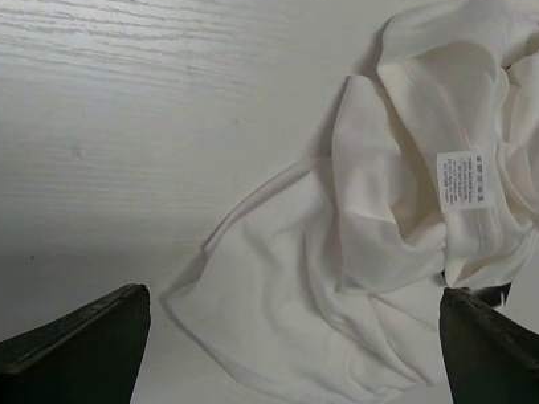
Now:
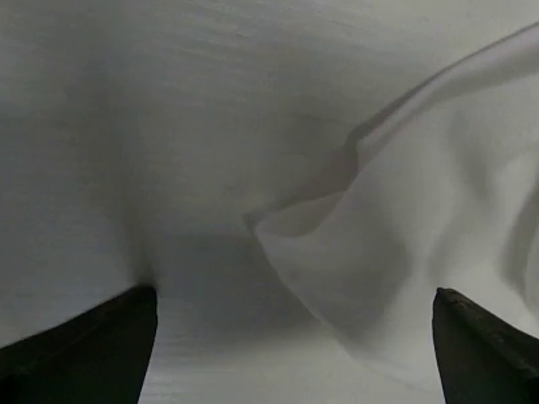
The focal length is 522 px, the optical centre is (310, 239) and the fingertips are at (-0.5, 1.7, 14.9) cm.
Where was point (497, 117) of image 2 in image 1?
[260, 221]
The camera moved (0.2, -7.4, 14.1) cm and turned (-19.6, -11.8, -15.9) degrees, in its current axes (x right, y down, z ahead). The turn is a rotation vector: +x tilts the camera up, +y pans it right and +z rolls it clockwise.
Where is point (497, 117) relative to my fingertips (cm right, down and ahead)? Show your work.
In image 1: (260, 221)
Lens distortion: small
Corrected for the turn = (260, 221) rotated by (19.6, 11.8, 15.9) degrees = (402, 35)
Disparity in x = 402 - 497 = -95 px
Pixels from centre = 402 - 310 = 92 px
Depth = (focal length * move right - pixels from centre * move ahead) / disparity = (522 * 0.2 - 92 * 14.1) / (-95) = (104.4 - 1297.2) / (-95) = -1192.8 / (-95) = 12.6 cm
Right of the camera = (x - centre x) * depth / focal length = (497 - 310) * 12.6 / 522 = 4.5 cm
Down from the camera = (y - centre y) * depth / focal length = (117 - 239) * 12.6 / 522 = -2.9 cm
From the fingertips = (right, down, depth) - fingertips = (4.5, -2.9, 12.6) - (-0.5, 1.7, 14.9) = (5.0, -4.6, -2.3) cm
Would the fingertips close on that exact spot? no
